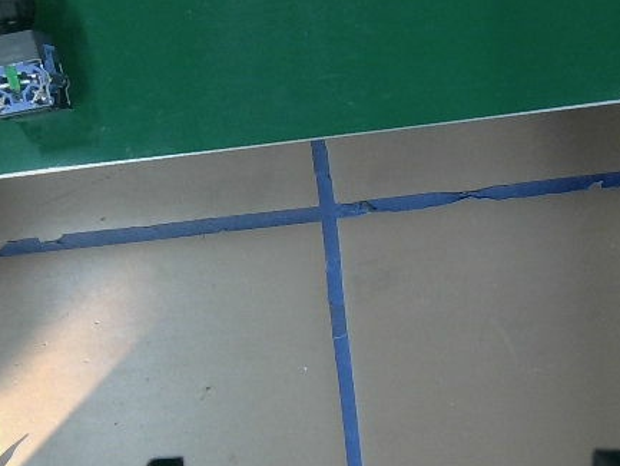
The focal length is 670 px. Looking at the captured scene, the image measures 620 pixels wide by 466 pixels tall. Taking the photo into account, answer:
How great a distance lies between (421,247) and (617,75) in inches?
6.21

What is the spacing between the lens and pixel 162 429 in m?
0.46

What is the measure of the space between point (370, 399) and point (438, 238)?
0.12 m

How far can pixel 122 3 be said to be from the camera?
1.160 feet

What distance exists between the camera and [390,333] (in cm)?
44.5

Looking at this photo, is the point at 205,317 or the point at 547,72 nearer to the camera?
the point at 547,72

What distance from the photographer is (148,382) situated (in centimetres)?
45.3

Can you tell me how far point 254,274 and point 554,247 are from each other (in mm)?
200

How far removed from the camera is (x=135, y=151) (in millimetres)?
361

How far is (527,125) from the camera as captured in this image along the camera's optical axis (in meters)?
0.42

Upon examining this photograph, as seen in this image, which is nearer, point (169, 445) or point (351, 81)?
point (351, 81)

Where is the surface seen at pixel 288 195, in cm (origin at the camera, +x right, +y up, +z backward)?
(-1.4, 2.4, -43.5)

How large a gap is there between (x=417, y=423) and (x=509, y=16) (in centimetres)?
26.8

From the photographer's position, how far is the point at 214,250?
0.44m

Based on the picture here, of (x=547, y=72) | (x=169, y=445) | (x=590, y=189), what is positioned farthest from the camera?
(x=169, y=445)

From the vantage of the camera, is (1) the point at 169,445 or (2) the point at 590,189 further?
(1) the point at 169,445

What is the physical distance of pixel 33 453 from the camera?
461mm

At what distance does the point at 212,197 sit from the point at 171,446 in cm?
17.3

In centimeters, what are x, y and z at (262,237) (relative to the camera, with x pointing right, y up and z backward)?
(-3.1, -0.3, -43.9)

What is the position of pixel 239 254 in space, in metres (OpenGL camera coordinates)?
(-0.046, -0.014, -0.441)

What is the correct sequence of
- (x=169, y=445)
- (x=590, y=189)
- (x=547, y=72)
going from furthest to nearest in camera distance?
(x=169, y=445)
(x=590, y=189)
(x=547, y=72)

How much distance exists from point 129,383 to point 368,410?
0.532 ft

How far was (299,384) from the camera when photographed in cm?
45.1
